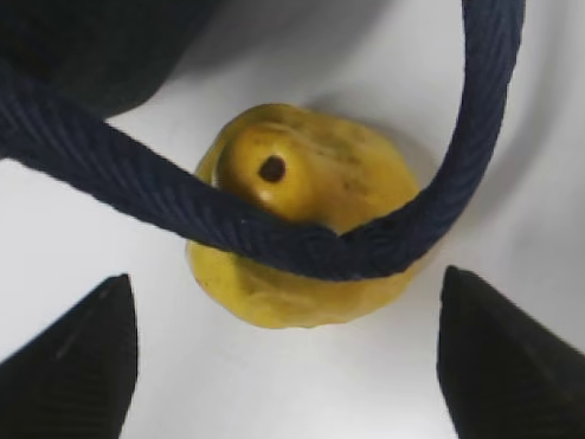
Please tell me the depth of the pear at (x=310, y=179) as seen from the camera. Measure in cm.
14.1 cm or so.
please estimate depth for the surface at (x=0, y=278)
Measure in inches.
Depth: 10.7 in.
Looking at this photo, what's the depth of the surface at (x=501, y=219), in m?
0.195 m, roughly.
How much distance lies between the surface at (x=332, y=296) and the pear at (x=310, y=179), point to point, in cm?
approx 3.7 cm
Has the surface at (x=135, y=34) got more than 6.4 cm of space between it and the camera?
yes
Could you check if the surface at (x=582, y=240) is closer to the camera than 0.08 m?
no
